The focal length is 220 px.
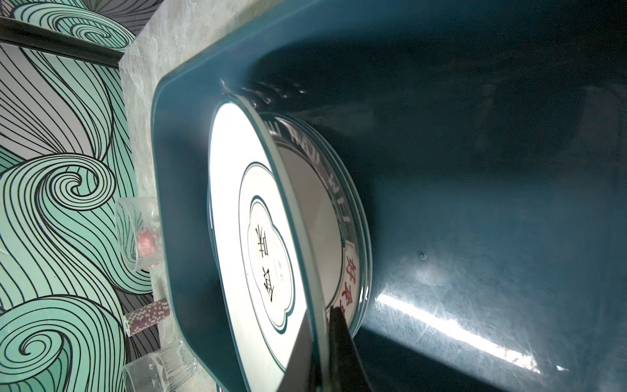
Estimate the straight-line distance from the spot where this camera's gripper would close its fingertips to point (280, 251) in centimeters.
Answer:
4.4

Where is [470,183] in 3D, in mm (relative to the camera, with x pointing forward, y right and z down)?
(123, 82, -5)

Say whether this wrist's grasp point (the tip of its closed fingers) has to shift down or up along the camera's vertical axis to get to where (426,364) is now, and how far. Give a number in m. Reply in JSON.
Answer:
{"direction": "down", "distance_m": 0.060}

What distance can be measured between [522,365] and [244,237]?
0.194m

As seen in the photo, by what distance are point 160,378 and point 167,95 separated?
443 millimetres

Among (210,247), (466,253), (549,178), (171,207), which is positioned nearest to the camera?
(549,178)

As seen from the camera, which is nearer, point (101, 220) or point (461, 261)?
point (461, 261)

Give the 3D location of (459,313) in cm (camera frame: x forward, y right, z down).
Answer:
(13.5, 8.4, 6.9)

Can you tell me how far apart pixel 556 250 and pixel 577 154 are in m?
0.043

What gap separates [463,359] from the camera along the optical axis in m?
0.137

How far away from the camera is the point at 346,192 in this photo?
0.451ft

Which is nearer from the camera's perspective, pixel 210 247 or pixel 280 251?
pixel 280 251

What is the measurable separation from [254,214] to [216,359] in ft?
0.518

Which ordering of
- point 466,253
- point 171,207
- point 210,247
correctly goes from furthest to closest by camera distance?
point 210,247 > point 171,207 > point 466,253

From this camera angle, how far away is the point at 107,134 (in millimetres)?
514

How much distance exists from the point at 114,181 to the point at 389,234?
659 mm

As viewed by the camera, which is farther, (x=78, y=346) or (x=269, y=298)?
(x=78, y=346)

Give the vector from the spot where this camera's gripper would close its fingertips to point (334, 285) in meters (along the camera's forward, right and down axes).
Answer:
(0.043, 0.009, 0.003)

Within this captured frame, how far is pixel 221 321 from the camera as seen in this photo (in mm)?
246

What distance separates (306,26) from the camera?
0.101 meters

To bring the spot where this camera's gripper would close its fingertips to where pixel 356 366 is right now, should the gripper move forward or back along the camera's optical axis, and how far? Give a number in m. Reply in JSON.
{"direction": "back", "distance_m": 0.036}

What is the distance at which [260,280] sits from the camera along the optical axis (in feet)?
0.564

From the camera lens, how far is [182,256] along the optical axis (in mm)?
243

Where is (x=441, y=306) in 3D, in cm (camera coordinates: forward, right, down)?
(14.1, 7.6, 6.8)

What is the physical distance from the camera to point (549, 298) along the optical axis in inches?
4.32

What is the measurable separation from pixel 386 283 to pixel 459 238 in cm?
5.9

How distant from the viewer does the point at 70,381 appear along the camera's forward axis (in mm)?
473
